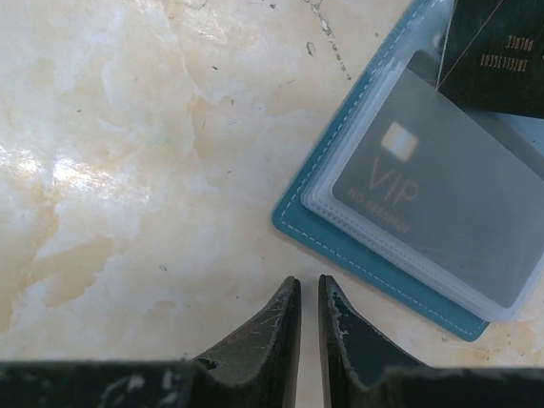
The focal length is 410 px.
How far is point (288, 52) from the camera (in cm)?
12.6
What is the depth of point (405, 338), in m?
0.172
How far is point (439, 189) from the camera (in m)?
0.135
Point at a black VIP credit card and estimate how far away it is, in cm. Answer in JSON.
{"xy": [433, 181], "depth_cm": 13.4}
